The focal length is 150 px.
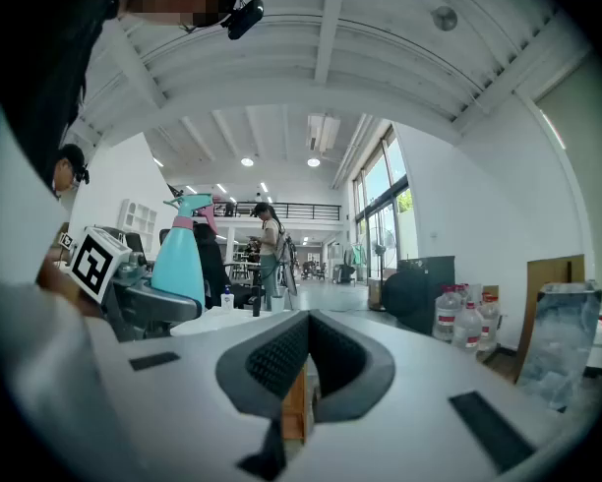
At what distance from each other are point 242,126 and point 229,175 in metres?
2.53

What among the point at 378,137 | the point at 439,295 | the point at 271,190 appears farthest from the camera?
the point at 271,190

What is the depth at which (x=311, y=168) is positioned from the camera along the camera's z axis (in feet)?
21.88

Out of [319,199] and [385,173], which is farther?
[319,199]

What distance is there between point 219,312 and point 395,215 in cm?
387.9

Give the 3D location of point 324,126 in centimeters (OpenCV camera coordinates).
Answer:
(71.7, -376.0, 409.5)

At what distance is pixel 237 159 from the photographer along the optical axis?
6519 millimetres

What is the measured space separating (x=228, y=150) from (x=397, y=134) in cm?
664.1

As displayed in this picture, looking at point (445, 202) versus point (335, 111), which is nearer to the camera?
point (445, 202)

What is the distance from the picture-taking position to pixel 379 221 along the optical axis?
13.576ft

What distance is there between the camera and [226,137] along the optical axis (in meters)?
5.00

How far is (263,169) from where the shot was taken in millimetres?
6660

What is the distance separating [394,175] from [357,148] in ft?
6.49

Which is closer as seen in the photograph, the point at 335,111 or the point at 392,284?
the point at 392,284

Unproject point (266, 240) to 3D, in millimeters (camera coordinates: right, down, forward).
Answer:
(-418, -5, 1759)

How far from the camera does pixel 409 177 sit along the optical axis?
2302mm

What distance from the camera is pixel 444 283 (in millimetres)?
1175

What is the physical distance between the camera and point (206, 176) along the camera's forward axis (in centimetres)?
639.4

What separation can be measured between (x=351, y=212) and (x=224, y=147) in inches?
248.40

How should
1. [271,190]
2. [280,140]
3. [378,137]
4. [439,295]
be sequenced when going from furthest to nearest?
[271,190], [280,140], [378,137], [439,295]

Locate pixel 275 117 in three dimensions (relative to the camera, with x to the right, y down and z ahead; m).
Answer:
(-0.935, -4.316, 4.281)

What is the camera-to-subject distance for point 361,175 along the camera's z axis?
17.166ft

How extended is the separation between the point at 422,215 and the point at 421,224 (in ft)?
0.51
